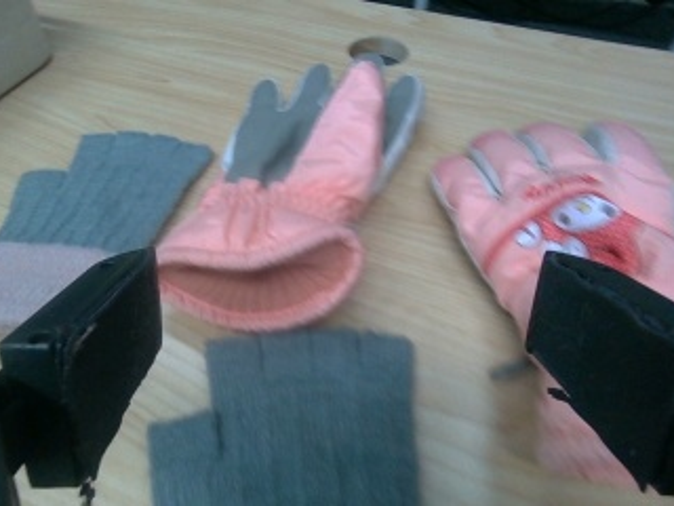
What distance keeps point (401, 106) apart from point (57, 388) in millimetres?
271

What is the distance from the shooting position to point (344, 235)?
0.196 metres

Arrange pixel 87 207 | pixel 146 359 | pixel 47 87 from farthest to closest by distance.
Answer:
pixel 47 87, pixel 87 207, pixel 146 359

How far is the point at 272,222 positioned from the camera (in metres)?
0.199

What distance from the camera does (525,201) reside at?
0.224 meters

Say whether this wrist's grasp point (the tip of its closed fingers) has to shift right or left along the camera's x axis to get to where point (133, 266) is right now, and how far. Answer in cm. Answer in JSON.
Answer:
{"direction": "left", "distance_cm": 3.7}

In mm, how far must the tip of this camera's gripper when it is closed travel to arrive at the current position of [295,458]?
99

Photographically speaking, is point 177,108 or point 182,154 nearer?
point 182,154

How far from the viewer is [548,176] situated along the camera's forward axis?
9.01 inches

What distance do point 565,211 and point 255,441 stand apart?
0.550ft

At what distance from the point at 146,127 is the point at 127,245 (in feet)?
0.388

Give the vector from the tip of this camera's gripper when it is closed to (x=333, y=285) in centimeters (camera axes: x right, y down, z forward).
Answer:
(-0.1, 0.8, 8.8)

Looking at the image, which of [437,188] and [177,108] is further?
[177,108]

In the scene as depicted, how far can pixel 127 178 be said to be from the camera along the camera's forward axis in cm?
27.1

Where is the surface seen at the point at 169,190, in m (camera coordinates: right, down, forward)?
(-0.100, -0.037, 0.266)

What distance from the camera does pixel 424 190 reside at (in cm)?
28.5

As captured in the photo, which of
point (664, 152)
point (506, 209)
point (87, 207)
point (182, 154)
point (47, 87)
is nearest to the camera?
point (506, 209)

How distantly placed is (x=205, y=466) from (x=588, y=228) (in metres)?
0.187

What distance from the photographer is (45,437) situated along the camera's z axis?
0.062 meters

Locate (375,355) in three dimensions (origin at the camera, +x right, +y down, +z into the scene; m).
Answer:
(0.017, 0.046, 0.208)

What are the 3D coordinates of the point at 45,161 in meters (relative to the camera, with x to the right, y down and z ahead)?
(-0.197, -0.062, 0.293)

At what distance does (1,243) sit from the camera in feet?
0.782

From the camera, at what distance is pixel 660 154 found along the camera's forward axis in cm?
31.2

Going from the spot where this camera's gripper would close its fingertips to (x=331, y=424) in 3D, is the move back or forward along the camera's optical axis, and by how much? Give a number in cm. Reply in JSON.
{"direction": "forward", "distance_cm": 7.4}

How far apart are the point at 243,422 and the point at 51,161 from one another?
230 millimetres

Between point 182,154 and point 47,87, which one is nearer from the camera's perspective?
point 182,154
